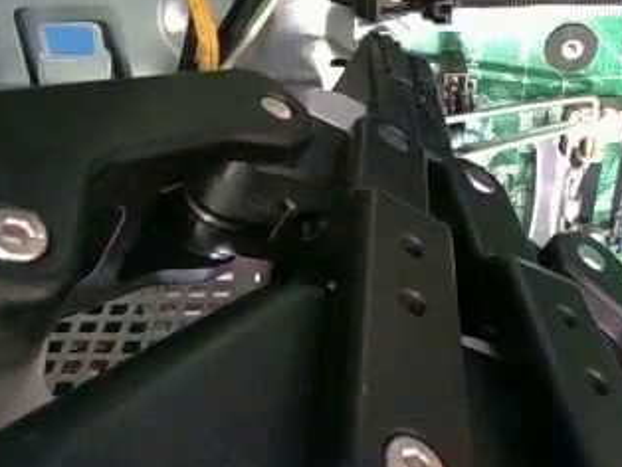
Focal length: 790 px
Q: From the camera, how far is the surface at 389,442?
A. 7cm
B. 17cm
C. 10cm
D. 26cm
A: A. 7cm
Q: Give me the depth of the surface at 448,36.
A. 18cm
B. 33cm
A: A. 18cm
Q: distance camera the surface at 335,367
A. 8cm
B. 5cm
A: A. 8cm
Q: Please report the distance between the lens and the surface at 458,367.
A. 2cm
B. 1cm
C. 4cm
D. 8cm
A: D. 8cm
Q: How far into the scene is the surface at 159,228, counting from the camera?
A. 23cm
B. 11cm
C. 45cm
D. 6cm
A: B. 11cm
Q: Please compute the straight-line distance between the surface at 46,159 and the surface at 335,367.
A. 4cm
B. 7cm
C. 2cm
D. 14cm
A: A. 4cm
